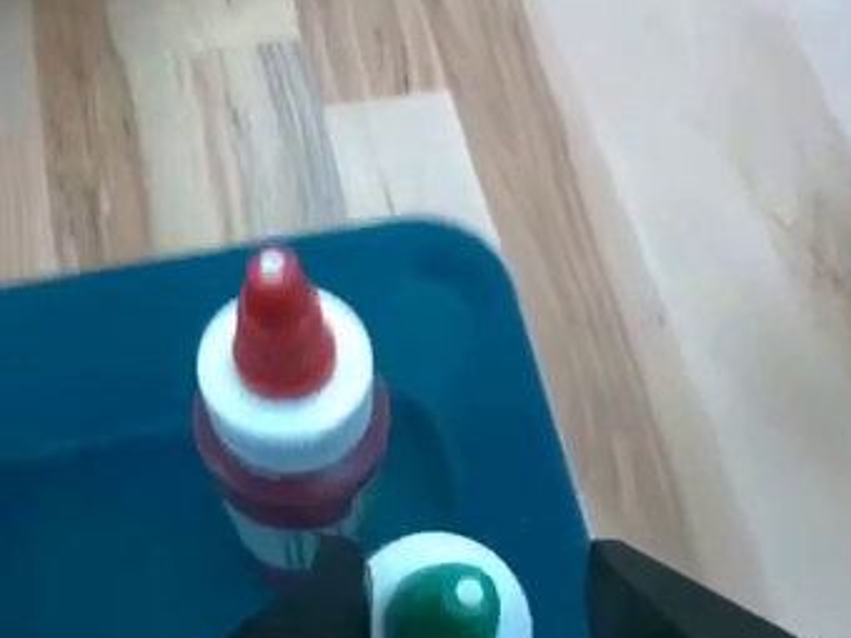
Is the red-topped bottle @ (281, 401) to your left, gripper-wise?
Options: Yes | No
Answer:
Yes
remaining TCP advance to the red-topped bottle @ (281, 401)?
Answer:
1.8cm
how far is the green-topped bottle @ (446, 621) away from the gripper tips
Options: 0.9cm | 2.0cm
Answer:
0.9cm
